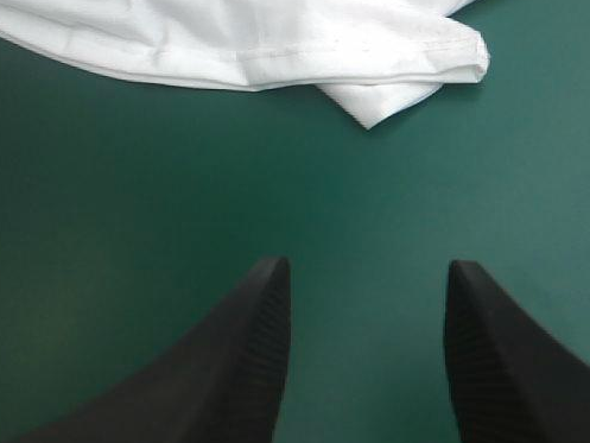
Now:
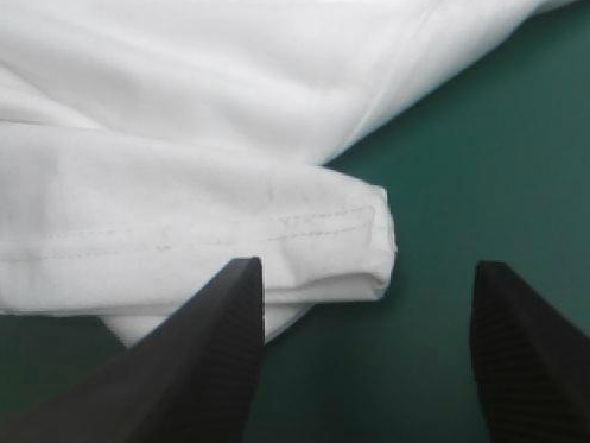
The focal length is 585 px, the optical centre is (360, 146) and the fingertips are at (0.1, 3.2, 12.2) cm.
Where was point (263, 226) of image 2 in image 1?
[415, 45]
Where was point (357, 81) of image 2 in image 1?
out of view
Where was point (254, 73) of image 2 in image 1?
out of view
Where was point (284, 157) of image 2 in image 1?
[426, 10]
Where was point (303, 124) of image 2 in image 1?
out of view
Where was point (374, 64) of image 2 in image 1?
out of view
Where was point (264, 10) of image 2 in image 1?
out of view
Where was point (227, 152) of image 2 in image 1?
[395, 5]
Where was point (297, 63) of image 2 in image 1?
out of view
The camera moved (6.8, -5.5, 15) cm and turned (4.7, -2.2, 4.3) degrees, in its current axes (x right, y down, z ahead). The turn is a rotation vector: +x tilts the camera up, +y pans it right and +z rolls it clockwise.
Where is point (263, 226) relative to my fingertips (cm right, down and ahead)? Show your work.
Same point in image 1: (415, 45)
Lens distortion: small
Corrected for the turn = (415, 45) rotated by (-4.7, 2.2, -4.3) degrees = (431, 89)
Disparity in x = 431 − 263 = 168 px
Pixels from centre = 431 − 360 = 71 px
Depth = (focal length × move right − pixels from centre × move ahead) ÷ disparity = (585 × 6.8 − 71 × 15) ÷ 168 = (3978 − 1065) ÷ 168 = 2913 ÷ 168 = 17.3 cm
Right of the camera = (x − centre x) × depth ÷ focal length = (263 − 360) × 17.3 ÷ 585 = -2.9 cm
Down from the camera = (y − centre y) × depth ÷ focal length = (226 − 146) × 17.3 ÷ 585 = 2.4 cm
Offset = (right, down, depth) − fingertips = (-2.9, 2.4, 17.3) − (0.1, 3.2, 12.2) = (-3.0, -0.8, 5.1) cm
Between the fingers? no
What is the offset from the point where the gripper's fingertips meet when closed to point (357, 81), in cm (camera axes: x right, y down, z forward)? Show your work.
Same point in image 1: out of view, so can't triangulate
Estimated depth ≈ 18.8 cm
Right of the camera = (x − centre x) × depth ÷ focal length = (357 − 360) × 18.8 ÷ 585 = -0.1 cm
Down from the camera = (y − centre y) × depth ÷ focal length = (81 − 146) × 18.8 ÷ 585 = -2.1 cm
Offset = (right, down, depth) − fingertips = (-0.1, -2.1, 18.8) − (0.1, 3.2, 12.2) = (-0.2, -5.3, 6.6) cm
Between the fingers? no
